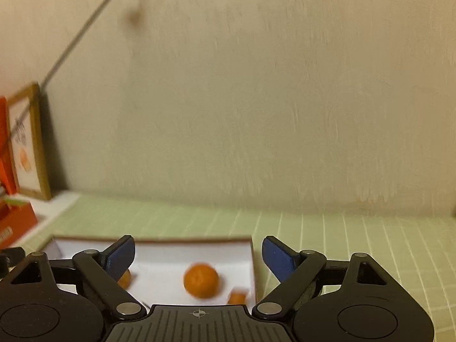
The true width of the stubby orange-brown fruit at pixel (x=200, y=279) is 0.041 m.
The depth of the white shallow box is 0.321 m.
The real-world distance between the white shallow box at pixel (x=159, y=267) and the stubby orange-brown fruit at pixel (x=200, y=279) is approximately 0.087 m.
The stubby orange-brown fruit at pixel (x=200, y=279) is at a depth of 0.256 m.
